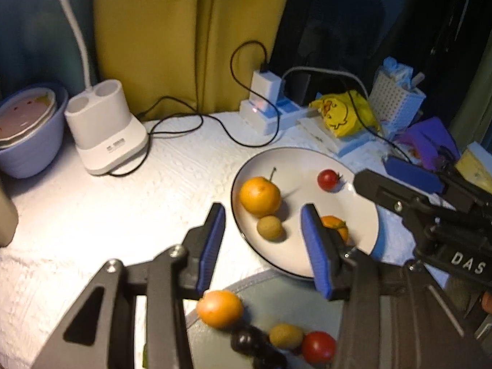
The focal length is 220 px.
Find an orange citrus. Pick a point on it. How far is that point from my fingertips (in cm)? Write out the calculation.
Where the fingertips would meet: at (261, 213), depth ≈ 13.1 cm
Orange citrus: at (259, 196), depth ≈ 21.3 cm
Forward = object depth − fingertip depth = 21.3 − 13.1 = 8.2 cm
Right of the fingertips ≈ -0.1 cm
Down from the fingertips ≈ 0.5 cm
Straight-line distance = √(forward² + right² + down²) = √(8.2² + (-0.1)² + 0.5²) = 8.2 cm
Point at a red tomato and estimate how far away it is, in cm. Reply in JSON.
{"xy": [328, 179], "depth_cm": 27.4}
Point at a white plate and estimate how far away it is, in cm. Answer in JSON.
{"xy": [298, 166], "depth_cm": 29.8}
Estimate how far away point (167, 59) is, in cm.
26.6
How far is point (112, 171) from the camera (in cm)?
23.7
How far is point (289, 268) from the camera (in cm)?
19.4
